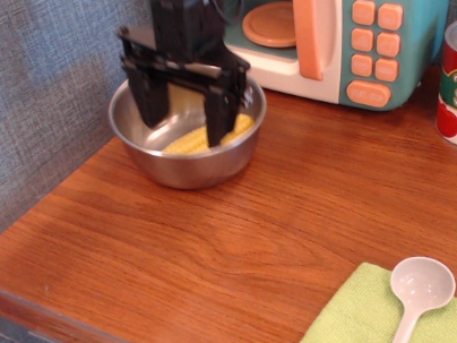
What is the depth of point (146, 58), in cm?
48.5
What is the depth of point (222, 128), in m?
0.479
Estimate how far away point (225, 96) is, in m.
0.462
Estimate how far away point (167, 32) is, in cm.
44.8
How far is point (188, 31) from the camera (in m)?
0.443
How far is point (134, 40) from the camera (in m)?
0.469
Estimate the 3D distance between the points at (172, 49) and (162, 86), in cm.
5.6
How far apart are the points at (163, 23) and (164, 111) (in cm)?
8.7
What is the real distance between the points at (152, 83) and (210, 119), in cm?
5.7
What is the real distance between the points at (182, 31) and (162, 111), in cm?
8.9
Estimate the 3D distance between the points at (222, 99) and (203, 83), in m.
0.022
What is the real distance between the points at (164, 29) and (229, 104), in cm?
6.2
